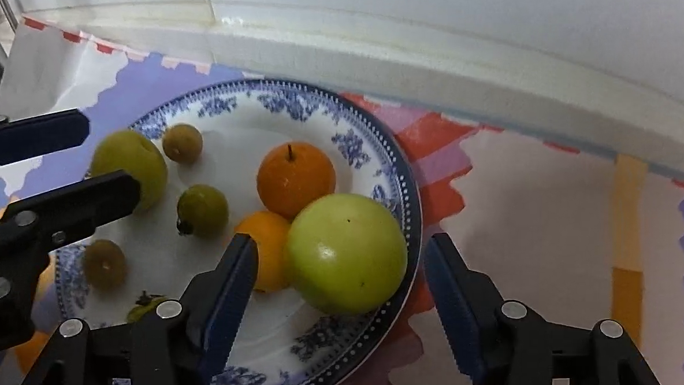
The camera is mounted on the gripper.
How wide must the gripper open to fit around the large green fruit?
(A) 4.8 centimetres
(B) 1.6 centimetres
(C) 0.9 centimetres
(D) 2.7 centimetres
A
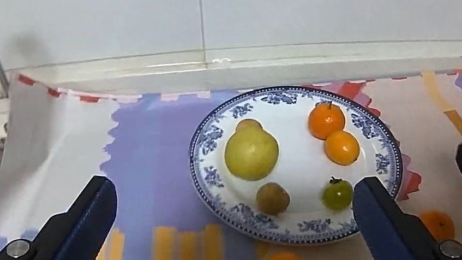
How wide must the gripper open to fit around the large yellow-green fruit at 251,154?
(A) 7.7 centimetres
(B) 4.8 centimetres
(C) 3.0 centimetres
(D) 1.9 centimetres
B
